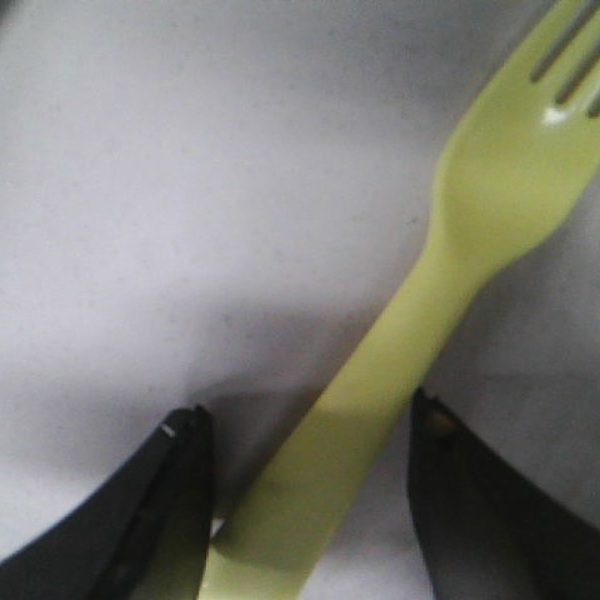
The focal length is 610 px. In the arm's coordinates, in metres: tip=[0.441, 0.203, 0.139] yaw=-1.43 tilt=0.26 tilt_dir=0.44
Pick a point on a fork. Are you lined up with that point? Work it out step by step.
Fork: at (539, 131)
Where the gripper would land: (313, 454)
Error right in the image ≈ 0.040 m
Error up in the image ≈ 0.058 m
Image right, in the arm's axes = (cos(yaw), sin(yaw)) = (cos(-1.43), sin(-1.43)) = (0.140, -0.990)
Image up, in the arm's axes = (-sin(yaw), cos(yaw)) = (0.990, 0.140)
Move = error right · image right + error up · image up = 0.040 · (0.140, -0.990) + 0.058 · (0.990, 0.140) = (0.063, -0.031) m
Target = tip + move = (0.441, 0.203) + (0.063, -0.031) = (0.504, 0.172) m
Distance to move = √(0.063² + (-0.031)²) = 0.070 m
Lined up (within 0.02 m)? 0.070 ≥ 0.02, so no
